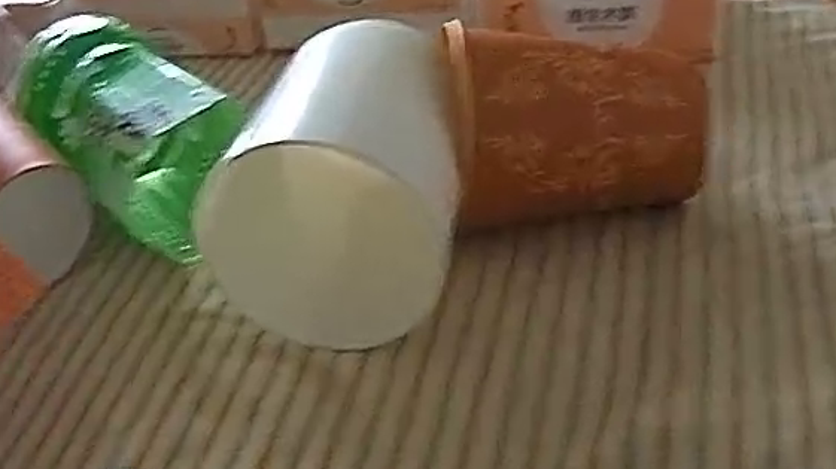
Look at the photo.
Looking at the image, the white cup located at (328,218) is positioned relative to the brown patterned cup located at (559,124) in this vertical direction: down.
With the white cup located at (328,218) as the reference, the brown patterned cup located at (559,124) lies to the right in the picture.
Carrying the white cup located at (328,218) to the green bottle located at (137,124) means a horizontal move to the left in the frame.
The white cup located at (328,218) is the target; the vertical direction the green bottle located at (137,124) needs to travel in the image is down.
